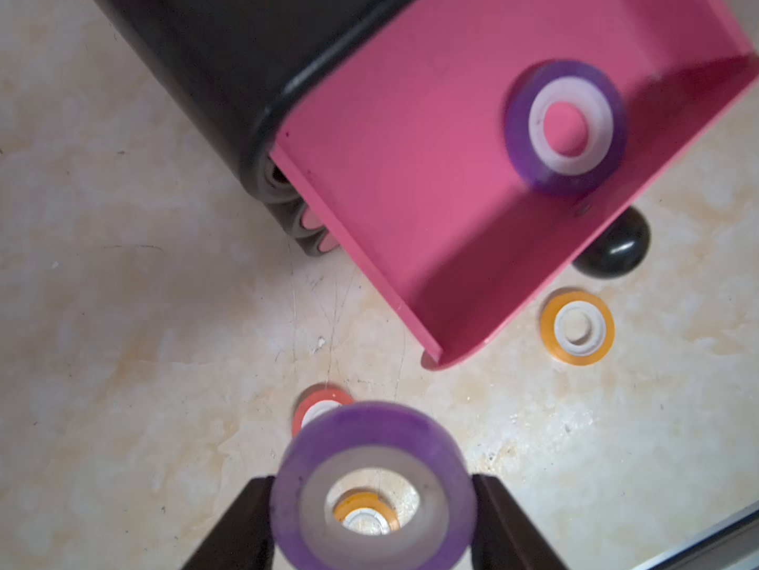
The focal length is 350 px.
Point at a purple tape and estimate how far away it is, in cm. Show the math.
Position in the image: (574, 82)
Edges: (505, 127), (627, 127)
Span in the image = 627 - 505 = 122 px
Physical span ≈ 5.6 cm
Distance from the camera = focal length * physical span / span in the image = 350 * 5.6 / 122 = 16.1 cm
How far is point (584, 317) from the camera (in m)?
0.281
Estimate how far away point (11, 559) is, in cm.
26.6
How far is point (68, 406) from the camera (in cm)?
27.4
